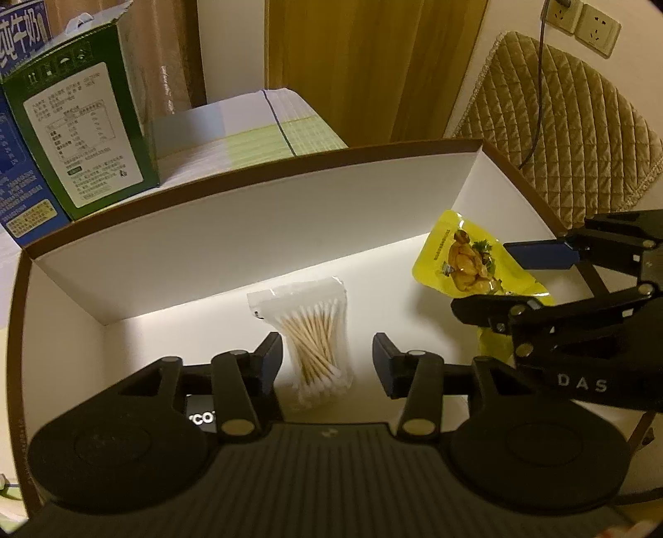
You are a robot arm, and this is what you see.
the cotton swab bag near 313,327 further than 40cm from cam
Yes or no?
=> No.
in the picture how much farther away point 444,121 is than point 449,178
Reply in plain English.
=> Around 48.6cm, I think.
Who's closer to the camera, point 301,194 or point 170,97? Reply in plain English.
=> Point 301,194, by the look of it.
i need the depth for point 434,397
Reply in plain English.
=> The camera is 7.2cm from point 434,397.
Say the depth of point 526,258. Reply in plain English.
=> Somewhere near 16.9cm.
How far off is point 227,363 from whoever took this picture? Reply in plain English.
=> 9.1cm from the camera.
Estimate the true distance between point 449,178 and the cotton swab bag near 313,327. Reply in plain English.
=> I'd say 16.0cm.
